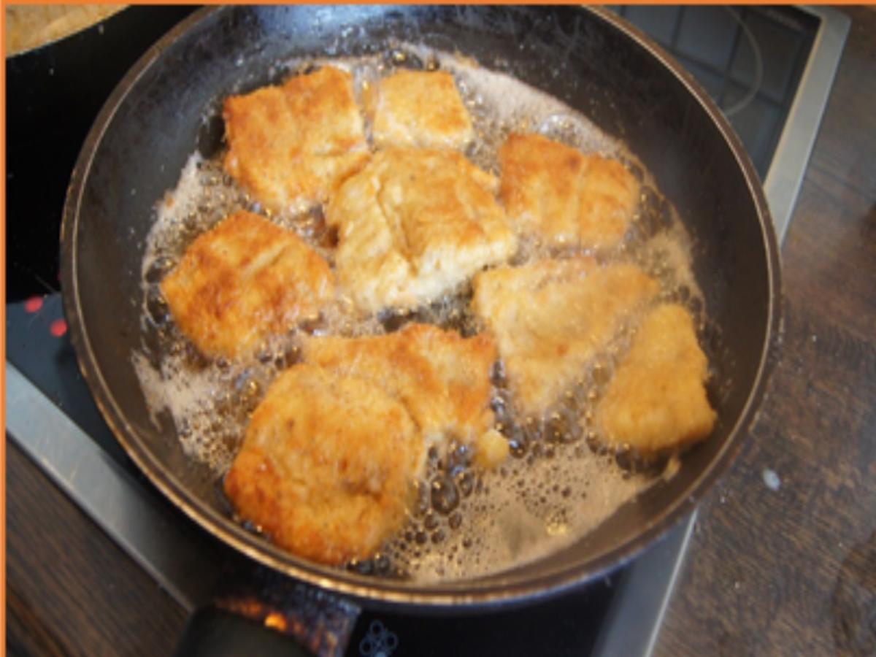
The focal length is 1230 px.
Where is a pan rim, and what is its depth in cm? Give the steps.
Location: (350, 579)
Opposite edges: (77, 349), (739, 433)
Apparent size = sqrt((739 - 77)^2 + (433 - 349)^2) = 667 px
True size: about 24.6 cm
Distance from the camera = focal length * true size / apparent size = 1230 * 24.6 / 667 = 45.4 cm
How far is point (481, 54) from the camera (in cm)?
65.3
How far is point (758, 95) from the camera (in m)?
0.677
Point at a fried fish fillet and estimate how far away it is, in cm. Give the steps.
Location: (325, 465)
Opposite edges: (303, 556), (349, 377)
Apparent size = sqrt((349 - 303)^2 + (556 - 377)^2) = 185 px
True size: about 7.5 cm
Distance from the camera = focal length * true size / apparent size = 1230 * 7.5 / 185 = 49.9 cm
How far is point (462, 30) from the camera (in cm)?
64.9
